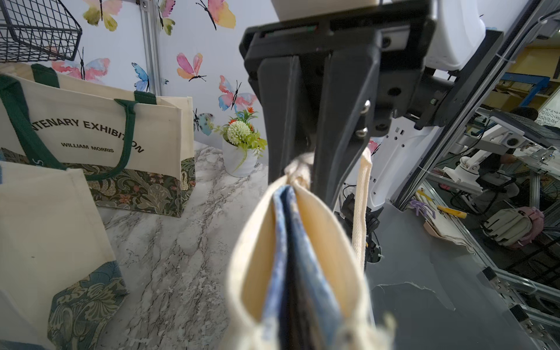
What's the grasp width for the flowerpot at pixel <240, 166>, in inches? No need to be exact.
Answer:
4 inches
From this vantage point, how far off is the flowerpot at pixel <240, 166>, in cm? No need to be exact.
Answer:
61 centimetres
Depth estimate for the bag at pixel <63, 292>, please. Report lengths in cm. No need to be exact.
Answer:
23 centimetres
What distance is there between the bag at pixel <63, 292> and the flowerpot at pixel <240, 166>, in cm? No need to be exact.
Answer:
44 centimetres
